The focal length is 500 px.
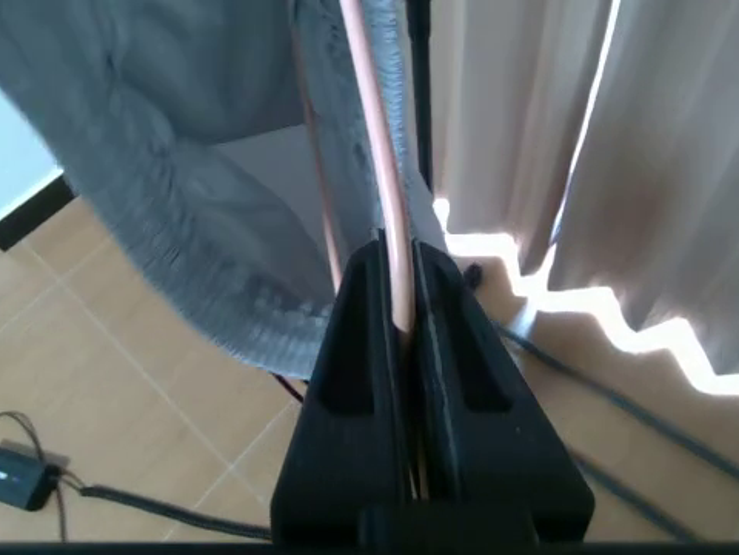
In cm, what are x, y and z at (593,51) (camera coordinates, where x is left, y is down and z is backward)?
(-29.6, -29.8, -66.6)

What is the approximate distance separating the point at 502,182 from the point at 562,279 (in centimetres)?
29.8

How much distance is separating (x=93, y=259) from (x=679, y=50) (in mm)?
1464

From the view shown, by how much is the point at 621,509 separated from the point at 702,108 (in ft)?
2.293

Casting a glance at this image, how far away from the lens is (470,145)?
987 millimetres

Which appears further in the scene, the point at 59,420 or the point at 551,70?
the point at 59,420

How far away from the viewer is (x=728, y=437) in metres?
0.947

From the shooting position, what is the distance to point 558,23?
669 millimetres

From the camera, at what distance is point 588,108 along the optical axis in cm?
73.7

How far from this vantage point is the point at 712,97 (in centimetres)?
64.2

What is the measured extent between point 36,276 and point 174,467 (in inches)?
30.69

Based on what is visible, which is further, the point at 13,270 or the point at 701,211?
the point at 13,270

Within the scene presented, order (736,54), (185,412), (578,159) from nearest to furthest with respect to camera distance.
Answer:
(736,54), (578,159), (185,412)

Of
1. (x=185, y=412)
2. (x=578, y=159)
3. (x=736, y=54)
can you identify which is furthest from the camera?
(x=185, y=412)

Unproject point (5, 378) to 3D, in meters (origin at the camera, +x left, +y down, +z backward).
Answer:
(0.951, 0.264, -1.285)

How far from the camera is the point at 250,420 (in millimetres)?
1119

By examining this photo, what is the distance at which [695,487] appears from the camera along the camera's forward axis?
91.5 cm

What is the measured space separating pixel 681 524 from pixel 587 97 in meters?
0.756

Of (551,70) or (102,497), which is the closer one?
(551,70)

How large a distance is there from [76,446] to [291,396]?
0.526 meters

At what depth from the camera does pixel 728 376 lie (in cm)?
99.9

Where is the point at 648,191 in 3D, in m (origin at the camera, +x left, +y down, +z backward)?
(-0.449, -0.137, -0.812)

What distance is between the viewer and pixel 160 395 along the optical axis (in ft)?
3.898
